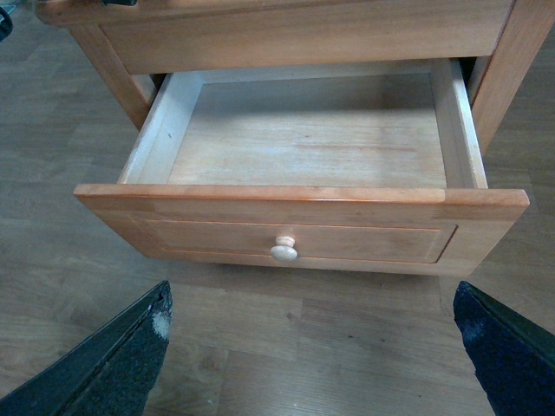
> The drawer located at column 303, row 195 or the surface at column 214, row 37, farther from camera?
the surface at column 214, row 37
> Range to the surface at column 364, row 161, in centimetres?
roughly 40.6 cm
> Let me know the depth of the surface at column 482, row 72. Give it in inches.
roughly 13.1 in
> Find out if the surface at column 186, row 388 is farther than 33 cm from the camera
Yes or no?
yes
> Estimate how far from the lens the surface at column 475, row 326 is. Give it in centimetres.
roughly 8.9 cm
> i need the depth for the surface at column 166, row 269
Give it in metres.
roughly 0.716 m
